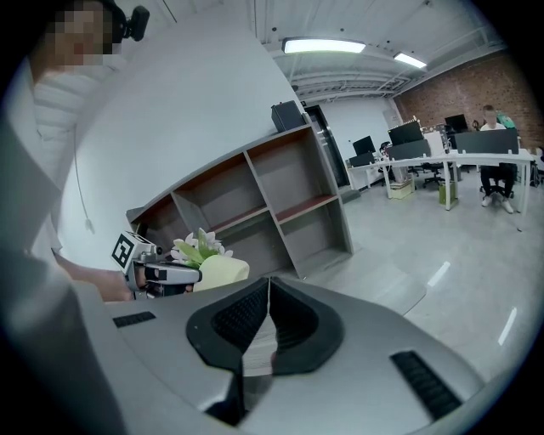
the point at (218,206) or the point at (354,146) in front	point at (218,206)
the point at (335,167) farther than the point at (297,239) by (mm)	2612
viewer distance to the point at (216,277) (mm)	208
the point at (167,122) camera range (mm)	461
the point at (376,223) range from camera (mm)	1664
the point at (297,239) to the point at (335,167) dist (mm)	3393
